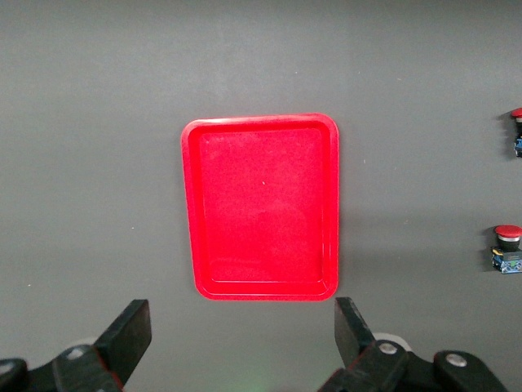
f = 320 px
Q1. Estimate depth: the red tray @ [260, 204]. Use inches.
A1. 22.7

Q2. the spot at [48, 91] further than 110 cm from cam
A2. no

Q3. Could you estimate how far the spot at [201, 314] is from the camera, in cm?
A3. 63.8

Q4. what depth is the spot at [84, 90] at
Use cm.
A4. 56.6

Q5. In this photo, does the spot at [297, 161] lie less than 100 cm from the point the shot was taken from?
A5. yes

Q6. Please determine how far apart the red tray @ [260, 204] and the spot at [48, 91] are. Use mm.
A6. 440

